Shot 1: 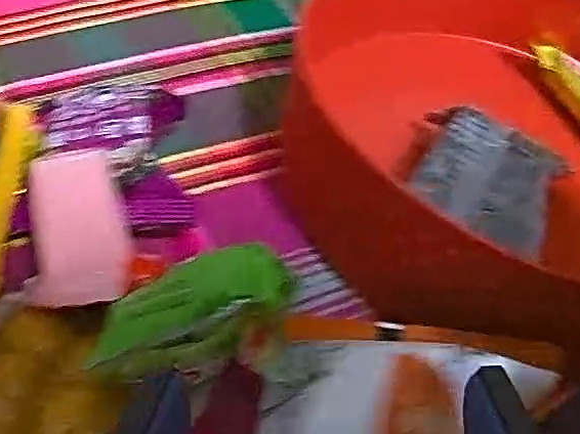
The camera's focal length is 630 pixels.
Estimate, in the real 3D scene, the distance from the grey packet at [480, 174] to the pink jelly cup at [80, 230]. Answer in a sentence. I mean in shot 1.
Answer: The distance separating the grey packet at [480, 174] and the pink jelly cup at [80, 230] is roughly 0.139m.
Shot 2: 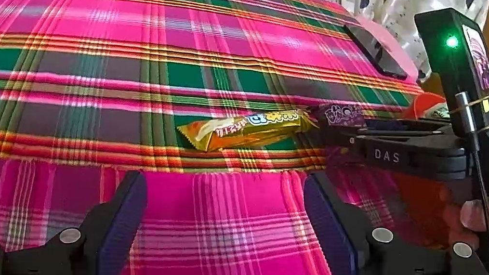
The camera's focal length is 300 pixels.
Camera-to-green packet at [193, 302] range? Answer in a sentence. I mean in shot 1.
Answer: From where the picture was taken, the green packet at [193, 302] is about 0.147m away.
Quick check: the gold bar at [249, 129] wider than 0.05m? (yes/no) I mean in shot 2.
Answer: No
